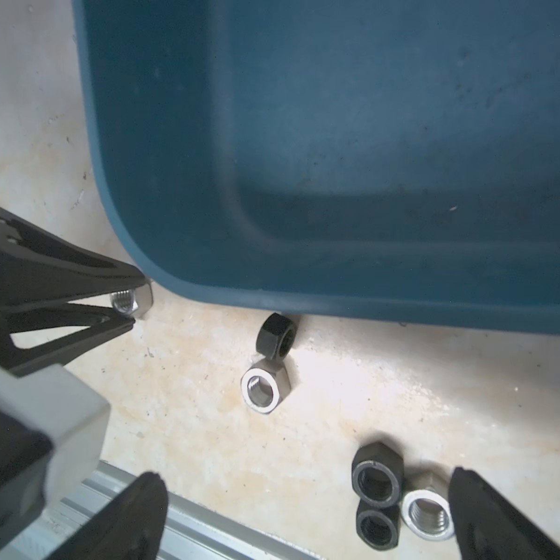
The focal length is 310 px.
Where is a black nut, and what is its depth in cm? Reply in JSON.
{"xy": [375, 461], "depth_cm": 14.9}
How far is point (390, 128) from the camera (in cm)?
13.2
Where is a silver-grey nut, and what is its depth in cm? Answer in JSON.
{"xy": [266, 381], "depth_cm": 17.6}
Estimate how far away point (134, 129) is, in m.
0.121
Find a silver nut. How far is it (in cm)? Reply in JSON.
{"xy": [133, 302], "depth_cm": 20.0}
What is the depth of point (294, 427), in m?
0.178
